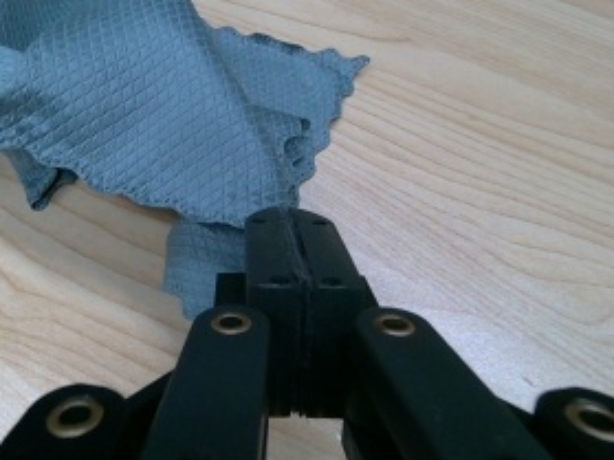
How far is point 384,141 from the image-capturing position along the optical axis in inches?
6.98

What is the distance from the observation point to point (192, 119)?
0.115 meters

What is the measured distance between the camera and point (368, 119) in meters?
0.181

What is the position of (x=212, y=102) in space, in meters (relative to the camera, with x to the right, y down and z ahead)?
(-0.024, -0.032, 0.117)

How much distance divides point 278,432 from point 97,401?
0.271 feet

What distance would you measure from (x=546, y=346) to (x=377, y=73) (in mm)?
112

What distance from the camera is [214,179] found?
0.121 m

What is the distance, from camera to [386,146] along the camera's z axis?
0.176 m

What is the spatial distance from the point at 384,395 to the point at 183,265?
0.263 feet

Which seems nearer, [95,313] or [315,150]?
[95,313]

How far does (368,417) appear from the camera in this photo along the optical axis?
74 millimetres

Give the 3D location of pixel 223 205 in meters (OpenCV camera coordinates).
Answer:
(-0.022, -0.006, 0.125)

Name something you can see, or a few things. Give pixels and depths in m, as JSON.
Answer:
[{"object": "cloth", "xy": [144, 111], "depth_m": 0.111}]

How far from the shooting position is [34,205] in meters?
0.150

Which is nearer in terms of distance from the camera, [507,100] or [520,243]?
[520,243]

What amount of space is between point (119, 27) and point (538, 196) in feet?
0.470

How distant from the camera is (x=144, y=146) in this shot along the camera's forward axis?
0.368 ft

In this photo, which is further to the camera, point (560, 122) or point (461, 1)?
point (461, 1)
